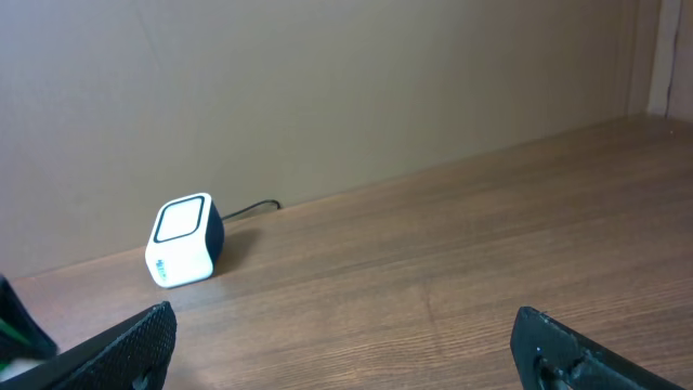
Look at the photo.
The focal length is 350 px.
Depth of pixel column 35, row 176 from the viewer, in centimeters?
59.5

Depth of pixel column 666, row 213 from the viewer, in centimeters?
36.6

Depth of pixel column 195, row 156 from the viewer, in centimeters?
59.5

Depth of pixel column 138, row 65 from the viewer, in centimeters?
53.0

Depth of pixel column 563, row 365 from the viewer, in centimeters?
7.3

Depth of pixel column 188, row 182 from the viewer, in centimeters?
61.4

